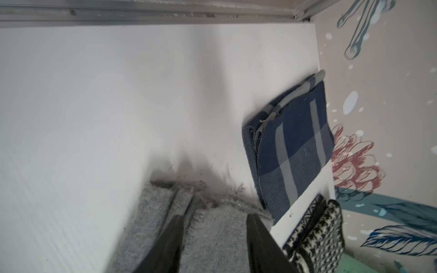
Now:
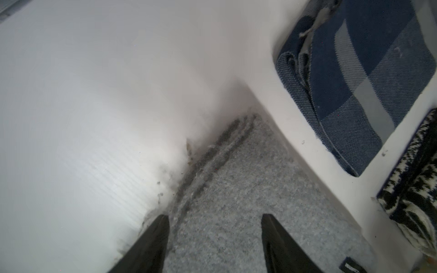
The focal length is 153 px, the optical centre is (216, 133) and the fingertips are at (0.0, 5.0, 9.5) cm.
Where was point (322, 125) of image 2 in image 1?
[259, 179]
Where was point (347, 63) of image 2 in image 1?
[279, 146]
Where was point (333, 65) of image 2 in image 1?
[272, 144]
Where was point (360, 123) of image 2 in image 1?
[280, 186]
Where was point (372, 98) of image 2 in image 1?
[289, 173]
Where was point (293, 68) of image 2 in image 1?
[252, 137]
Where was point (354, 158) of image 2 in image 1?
[273, 210]
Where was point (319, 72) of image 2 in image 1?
[264, 146]
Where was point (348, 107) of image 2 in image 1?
[275, 173]
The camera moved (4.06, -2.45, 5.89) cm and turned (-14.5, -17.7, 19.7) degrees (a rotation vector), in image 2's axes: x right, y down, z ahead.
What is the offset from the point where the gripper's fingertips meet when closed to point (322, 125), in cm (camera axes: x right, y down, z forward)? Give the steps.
Same point in image 1: (259, 179)
Lens distortion: small
Without the rotation = (259, 179) rotated by (14.5, 17.7, -19.7) degrees = (322, 116)
Shift in y = 116 − 125 = -9 px, too small to triangulate
Depth ≈ 20.3 cm
Right of the camera = (x − centre x) × depth / focal length = (322 − 216) × 20.3 / 153 = 14.1 cm
Down from the camera = (y − centre y) × depth / focal length = (125 − 133) × 20.3 / 153 = -1.1 cm
From the fingertips = (right, down, depth) − fingertips = (14.1, -1.1, 20.3) − (0.0, 5.0, 9.5) = (14.1, -6.1, 10.8) cm
Would the fingertips close on that exact spot? no
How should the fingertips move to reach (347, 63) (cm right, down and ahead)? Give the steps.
Same point in image 1: (279, 146)
Lens distortion: small
Without the rotation = (279, 146) rotated by (14.5, 17.7, -19.7) degrees = (341, 69)
Shift in x = 341 − 347 = -6 px, too small to triangulate
Depth ≈ 18.9 cm
Right of the camera ≈ 16.2 cm
Down from the camera ≈ -8.1 cm
From the fingertips = (right, down, depth) − fingertips = (16.2, -8.1, 18.9) − (0.0, 5.0, 9.5) = (16.2, -13.1, 9.4) cm
Would the fingertips close on that exact spot? no
